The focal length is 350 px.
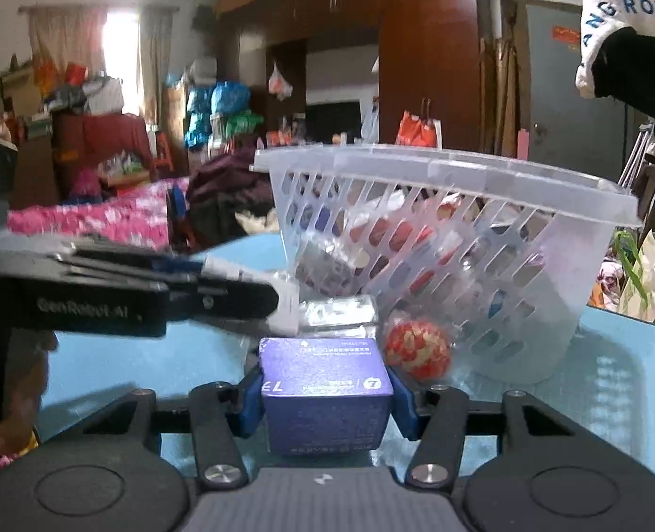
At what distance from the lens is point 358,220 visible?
23.4 centimetres

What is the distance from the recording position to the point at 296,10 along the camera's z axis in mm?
2488

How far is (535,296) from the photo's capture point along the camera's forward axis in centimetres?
16.9

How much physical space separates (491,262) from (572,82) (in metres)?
2.611

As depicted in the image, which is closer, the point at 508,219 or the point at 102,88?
the point at 508,219

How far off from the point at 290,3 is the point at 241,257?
10.260 ft

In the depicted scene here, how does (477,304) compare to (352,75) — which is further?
(352,75)

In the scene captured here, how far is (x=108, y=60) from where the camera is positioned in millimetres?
2584

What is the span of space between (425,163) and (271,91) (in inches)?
128.59

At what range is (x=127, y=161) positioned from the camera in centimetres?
256.2

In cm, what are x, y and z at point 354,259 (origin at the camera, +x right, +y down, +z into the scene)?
(1.9, -0.4, 24.9)

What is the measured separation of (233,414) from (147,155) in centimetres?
335.3

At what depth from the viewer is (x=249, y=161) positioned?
144.9 centimetres

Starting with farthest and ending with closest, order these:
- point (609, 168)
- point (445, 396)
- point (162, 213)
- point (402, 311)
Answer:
point (609, 168) > point (162, 213) > point (402, 311) > point (445, 396)

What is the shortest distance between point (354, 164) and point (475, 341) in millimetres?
131

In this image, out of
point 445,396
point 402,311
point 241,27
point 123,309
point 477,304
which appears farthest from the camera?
point 241,27

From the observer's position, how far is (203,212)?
104.9 cm

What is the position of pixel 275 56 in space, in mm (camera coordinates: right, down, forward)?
(-490, -1979, 2872)

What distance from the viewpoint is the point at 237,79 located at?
3.135 metres

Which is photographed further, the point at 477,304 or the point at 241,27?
the point at 241,27

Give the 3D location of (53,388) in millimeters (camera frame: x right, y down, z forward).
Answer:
(-194, 83, 182)

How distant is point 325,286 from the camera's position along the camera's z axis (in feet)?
0.918

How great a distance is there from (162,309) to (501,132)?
2.683m
